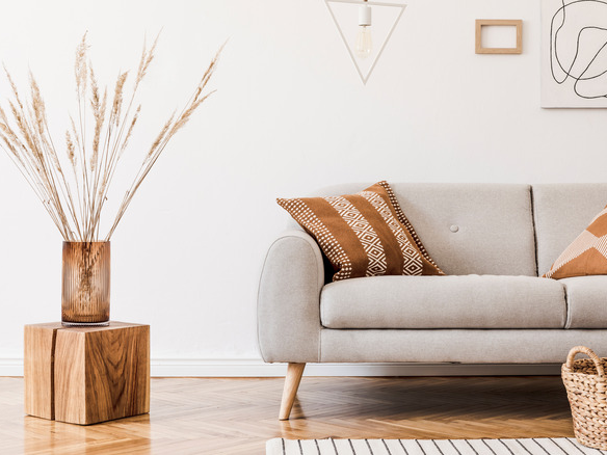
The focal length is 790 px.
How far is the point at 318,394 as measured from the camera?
315cm

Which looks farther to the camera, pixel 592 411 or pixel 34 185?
pixel 34 185

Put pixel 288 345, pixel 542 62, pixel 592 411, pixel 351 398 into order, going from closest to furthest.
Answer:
pixel 592 411 < pixel 288 345 < pixel 351 398 < pixel 542 62

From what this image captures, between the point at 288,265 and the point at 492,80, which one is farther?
the point at 492,80

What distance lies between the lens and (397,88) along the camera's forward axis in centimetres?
368

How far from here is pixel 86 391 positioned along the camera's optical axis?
260 cm

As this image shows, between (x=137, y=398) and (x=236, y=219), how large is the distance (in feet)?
3.70

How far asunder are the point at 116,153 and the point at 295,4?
42.2 inches

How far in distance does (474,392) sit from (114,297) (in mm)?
1660

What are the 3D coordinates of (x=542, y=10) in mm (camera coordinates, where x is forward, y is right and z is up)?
(3631, 1101, 1000)

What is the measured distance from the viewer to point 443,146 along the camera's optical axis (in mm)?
3671

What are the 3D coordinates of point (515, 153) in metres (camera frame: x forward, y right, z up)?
(3.66, 0.98, 0.35)

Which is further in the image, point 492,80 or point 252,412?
point 492,80

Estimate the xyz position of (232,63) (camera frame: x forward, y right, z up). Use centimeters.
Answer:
(368, -33, 75)

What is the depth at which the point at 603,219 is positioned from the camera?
2956mm

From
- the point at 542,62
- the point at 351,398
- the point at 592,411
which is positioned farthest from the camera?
the point at 542,62

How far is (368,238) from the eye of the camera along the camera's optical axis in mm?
2861

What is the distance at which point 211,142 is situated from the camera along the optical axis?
3.68 m

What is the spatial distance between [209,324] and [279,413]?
97cm

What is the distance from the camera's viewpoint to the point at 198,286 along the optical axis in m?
3.65

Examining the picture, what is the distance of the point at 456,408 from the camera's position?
2855 millimetres

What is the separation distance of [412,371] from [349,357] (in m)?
1.10

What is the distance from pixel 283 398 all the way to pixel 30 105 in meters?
1.87
